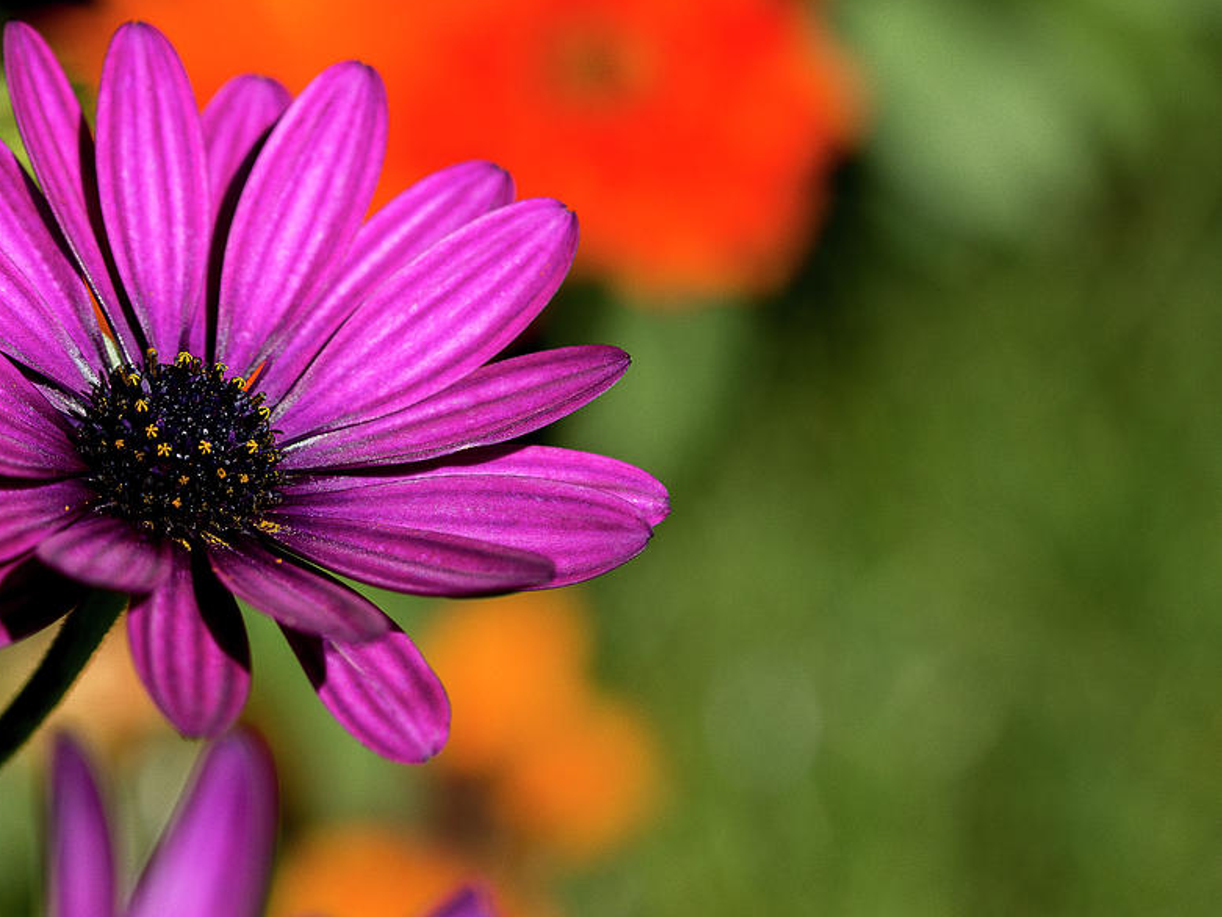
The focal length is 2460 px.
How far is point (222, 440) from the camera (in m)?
0.168
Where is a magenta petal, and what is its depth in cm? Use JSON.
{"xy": [495, 515], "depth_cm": 15.0}
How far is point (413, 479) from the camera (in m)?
0.157
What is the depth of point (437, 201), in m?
0.159
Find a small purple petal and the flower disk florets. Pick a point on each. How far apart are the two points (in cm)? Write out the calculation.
Small purple petal: at (521, 467), depth ≈ 15.3 cm
Flower disk florets: at (180, 449), depth ≈ 16.6 cm
Gap in the image plane ≈ 2.3 cm
Depth gap = 16.6 - 15.3 = 1.3 cm
Total distance = √(gap in the image plane² + depth gap²) = √(2.3² + 1.3²) = 2.6 cm
